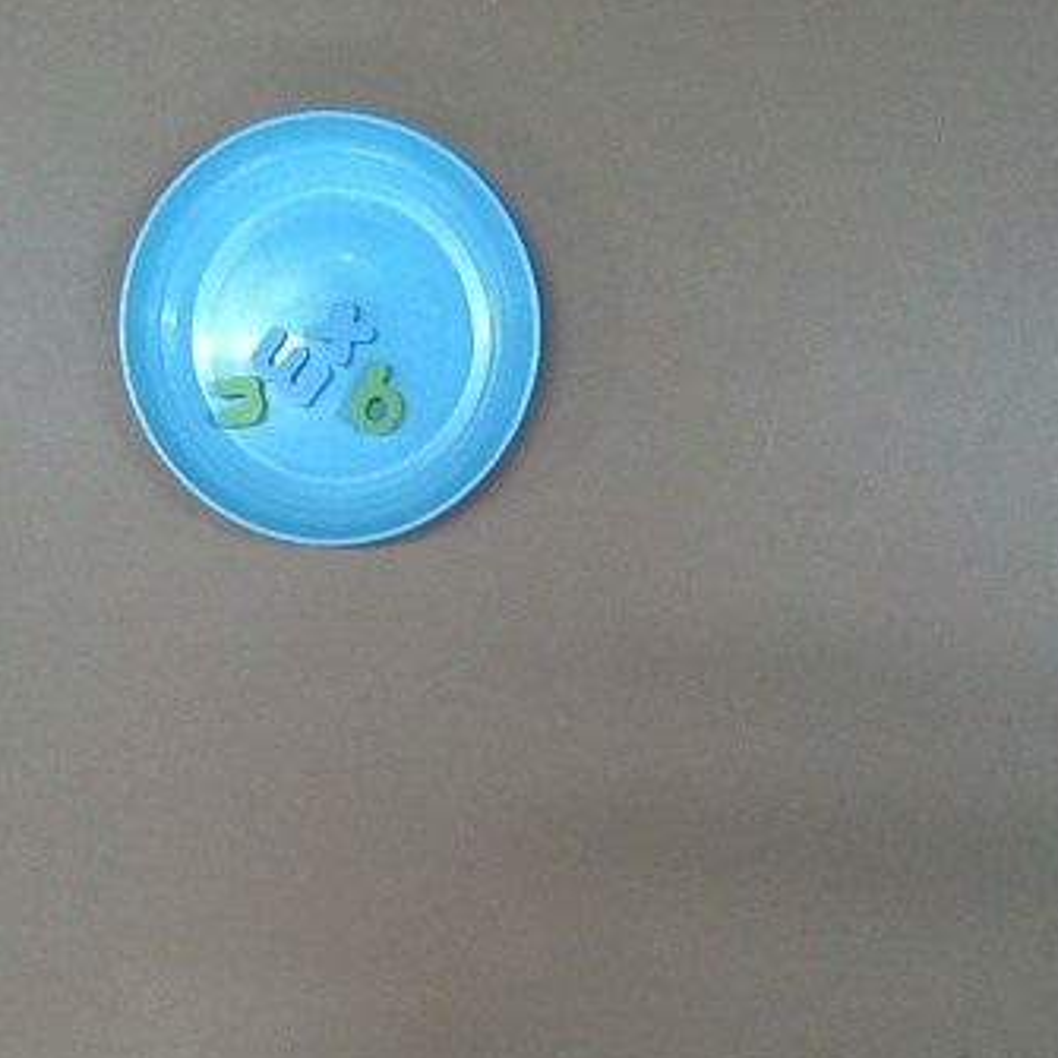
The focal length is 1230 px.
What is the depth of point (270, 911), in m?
0.653
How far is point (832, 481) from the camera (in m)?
0.614
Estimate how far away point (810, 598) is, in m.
0.624
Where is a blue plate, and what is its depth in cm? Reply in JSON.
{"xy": [326, 295], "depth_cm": 59.2}
